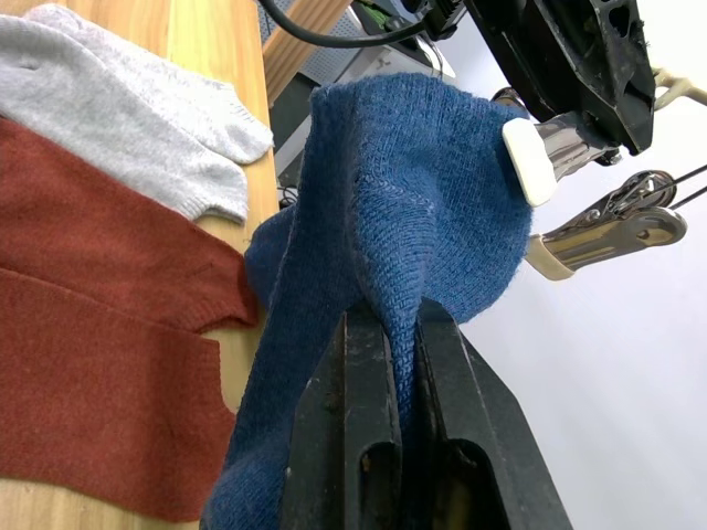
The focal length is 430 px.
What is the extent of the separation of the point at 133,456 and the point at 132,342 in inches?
2.16

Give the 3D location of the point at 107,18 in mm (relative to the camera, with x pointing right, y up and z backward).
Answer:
(-199, 198, -345)

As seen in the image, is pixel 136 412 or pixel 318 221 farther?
pixel 136 412

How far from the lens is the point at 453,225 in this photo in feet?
0.364

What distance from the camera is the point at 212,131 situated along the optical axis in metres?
0.346

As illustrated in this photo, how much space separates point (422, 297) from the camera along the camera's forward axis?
3.47 inches

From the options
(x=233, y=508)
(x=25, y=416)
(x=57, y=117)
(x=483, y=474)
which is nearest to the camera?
(x=483, y=474)

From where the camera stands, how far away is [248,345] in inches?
10.83

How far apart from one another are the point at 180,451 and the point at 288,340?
0.133 meters

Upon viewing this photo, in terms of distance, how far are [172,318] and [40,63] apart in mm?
184

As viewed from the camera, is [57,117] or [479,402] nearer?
[479,402]

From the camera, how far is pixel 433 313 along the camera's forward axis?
0.081 meters

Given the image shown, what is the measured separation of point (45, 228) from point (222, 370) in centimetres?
12.0

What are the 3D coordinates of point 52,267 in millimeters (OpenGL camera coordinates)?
(-152, -2, -215)

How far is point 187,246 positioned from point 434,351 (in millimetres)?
235

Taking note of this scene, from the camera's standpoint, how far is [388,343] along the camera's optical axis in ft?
0.242

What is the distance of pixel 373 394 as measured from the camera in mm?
64

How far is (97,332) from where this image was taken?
0.696 ft

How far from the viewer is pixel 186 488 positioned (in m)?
0.208

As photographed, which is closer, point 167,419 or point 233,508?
point 233,508

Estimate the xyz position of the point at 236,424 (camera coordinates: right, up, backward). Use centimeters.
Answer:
(-3.6, -4.9, -13.2)

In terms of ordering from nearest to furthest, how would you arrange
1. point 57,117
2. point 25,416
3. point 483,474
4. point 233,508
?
point 483,474 < point 233,508 < point 25,416 < point 57,117

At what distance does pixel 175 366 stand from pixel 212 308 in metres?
0.044
